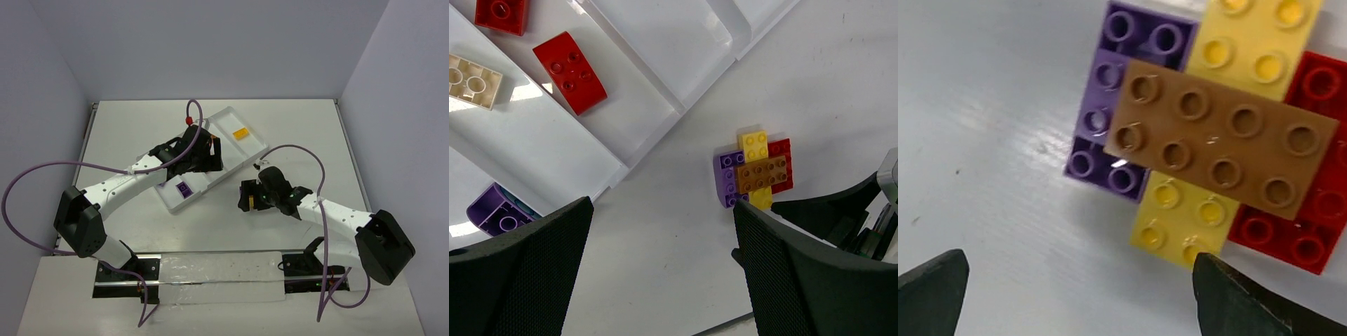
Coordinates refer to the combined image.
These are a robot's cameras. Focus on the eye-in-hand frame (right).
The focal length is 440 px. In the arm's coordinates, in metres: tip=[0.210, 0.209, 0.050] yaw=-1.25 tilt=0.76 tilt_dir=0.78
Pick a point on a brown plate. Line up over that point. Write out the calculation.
Brown plate: pixel (1254, 146)
Going straight down, the gripper lands at: (1118, 233)
Error right in the image ≈ 0.053 m
Error up in the image ≈ 0.039 m
Image right, in the arm's axes = (cos(yaw), sin(yaw)) = (cos(-1.25), sin(-1.25)) = (0.315, -0.949)
Image up, in the arm's axes = (-sin(yaw), cos(yaw)) = (0.949, 0.315)
Move = error right · image right + error up · image up = 0.053 · (0.315, -0.949) + 0.039 · (0.949, 0.315) = (0.054, -0.038) m
Goal = tip + move = (0.210, 0.209) + (0.054, -0.038) = (0.264, 0.171) m
Length of the move = √(0.054² + (-0.038)²) = 0.066 m
Lined up to begin with (within 0.02 m)? 0.066 ≥ 0.02, so no
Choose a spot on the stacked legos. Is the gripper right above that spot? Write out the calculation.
Stacked legos: pixel (1220, 140)
Going straight down, the gripper lands at: (1118, 233)
Error right in the image ≈ 0.044 m
Error up in the image ≈ 0.041 m
Image right, in the arm's axes = (cos(yaw), sin(yaw)) = (cos(-1.25), sin(-1.25)) = (0.315, -0.949)
Image up, in the arm's axes = (-sin(yaw), cos(yaw)) = (0.949, 0.315)
Move = error right · image right + error up · image up = 0.044 · (0.315, -0.949) + 0.041 · (0.949, 0.315) = (0.053, -0.029) m
Goal = tip + move = (0.210, 0.209) + (0.053, -0.029) = (0.263, 0.180) m
Length of the move = √(0.053² + (-0.029)²) = 0.060 m
Lined up (within 0.02 m)? 0.060 ≥ 0.02, so no
